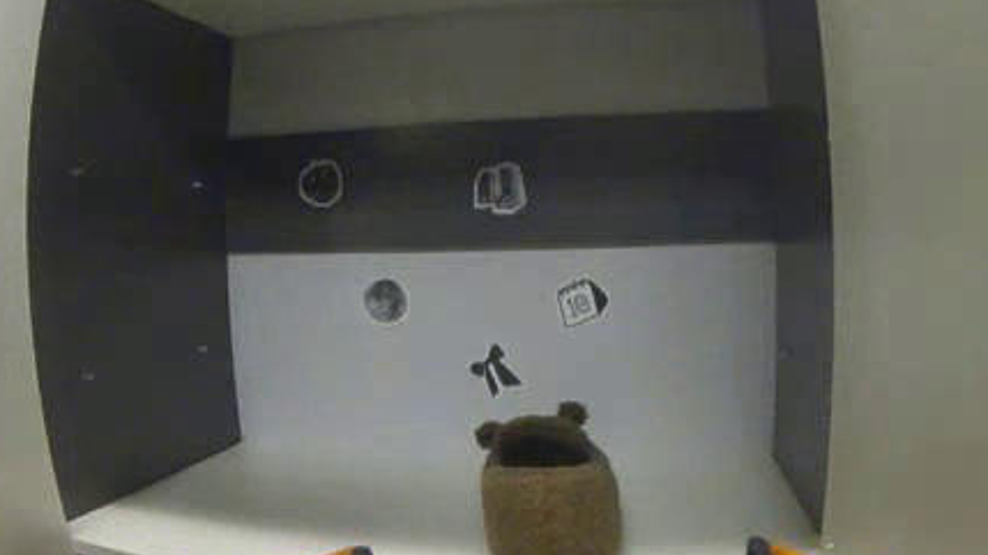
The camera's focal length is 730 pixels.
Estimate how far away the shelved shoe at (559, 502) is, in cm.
39.9
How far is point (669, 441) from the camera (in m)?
0.584
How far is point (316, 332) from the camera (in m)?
0.615
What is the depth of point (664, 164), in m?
0.587
